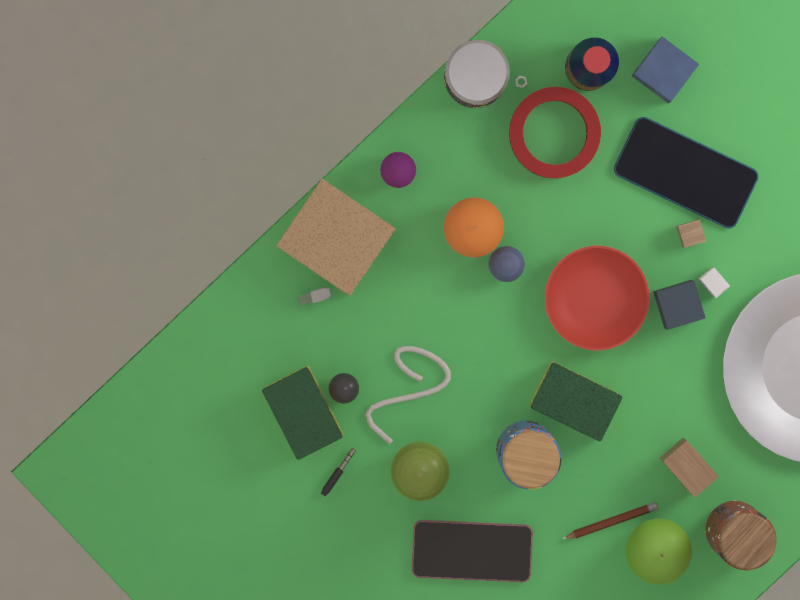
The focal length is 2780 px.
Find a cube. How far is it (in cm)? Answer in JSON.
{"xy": [679, 304], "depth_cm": 325.7}
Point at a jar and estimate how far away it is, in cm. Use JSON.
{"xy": [528, 455], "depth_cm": 315.7}
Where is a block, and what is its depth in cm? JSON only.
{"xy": [713, 282], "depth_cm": 328.2}
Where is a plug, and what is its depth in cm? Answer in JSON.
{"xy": [315, 296], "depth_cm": 329.1}
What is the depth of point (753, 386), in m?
3.30
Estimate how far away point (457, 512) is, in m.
3.31
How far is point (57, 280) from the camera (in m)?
4.24
